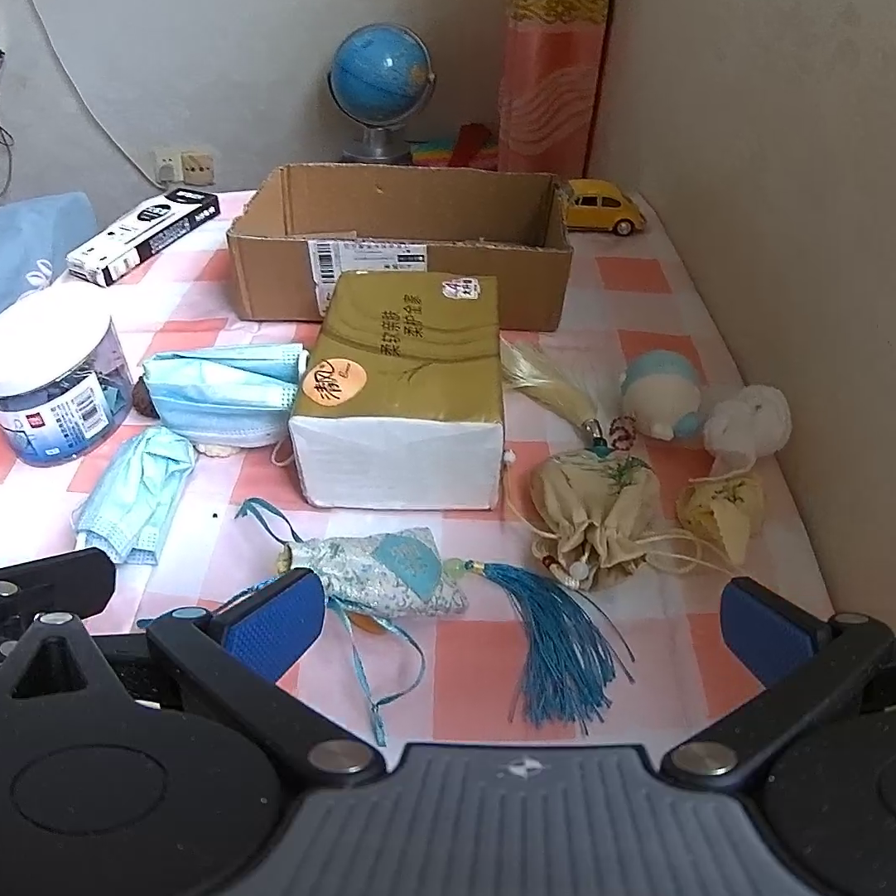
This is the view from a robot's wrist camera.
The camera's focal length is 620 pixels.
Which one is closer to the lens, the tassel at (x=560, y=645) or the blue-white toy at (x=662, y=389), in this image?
the tassel
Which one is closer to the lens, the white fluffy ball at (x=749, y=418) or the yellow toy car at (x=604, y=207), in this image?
the white fluffy ball
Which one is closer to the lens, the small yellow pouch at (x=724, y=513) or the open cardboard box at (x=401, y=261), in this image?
the small yellow pouch
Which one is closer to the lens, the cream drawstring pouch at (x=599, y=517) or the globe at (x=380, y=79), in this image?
the cream drawstring pouch
